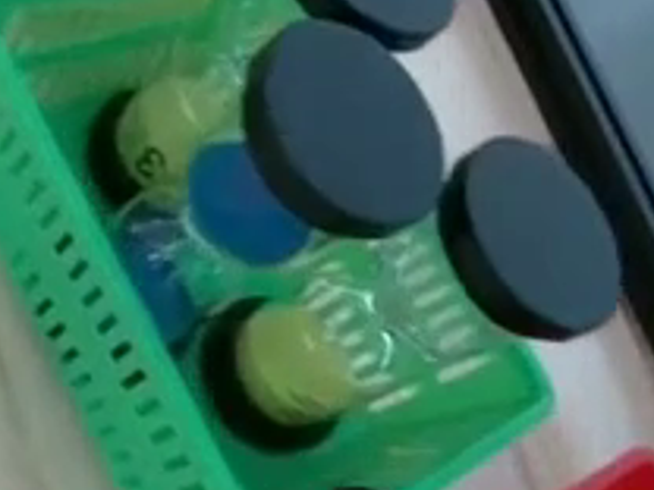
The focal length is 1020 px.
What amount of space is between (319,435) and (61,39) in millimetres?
128

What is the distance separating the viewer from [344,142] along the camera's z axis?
0.677 feet

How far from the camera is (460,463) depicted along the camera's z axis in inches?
10.12

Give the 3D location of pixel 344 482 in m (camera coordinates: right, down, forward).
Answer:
(0.004, 0.060, 0.265)

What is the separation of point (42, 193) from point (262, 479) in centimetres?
10.3

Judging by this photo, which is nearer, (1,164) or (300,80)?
(300,80)

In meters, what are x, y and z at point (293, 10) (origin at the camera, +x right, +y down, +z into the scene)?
(-0.009, -0.052, 0.242)

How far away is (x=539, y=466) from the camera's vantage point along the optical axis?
36.5cm

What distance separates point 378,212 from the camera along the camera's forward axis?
204 mm

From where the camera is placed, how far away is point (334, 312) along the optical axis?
27.9 centimetres

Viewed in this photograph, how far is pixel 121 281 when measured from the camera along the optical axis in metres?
0.216

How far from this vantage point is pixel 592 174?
1.465ft

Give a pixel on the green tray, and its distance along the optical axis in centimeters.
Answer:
[95, 290], 22.8 centimeters

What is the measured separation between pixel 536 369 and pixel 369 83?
10.6 cm

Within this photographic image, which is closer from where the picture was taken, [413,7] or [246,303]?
[413,7]

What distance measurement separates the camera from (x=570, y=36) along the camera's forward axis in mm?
459

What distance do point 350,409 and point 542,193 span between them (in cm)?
9.1
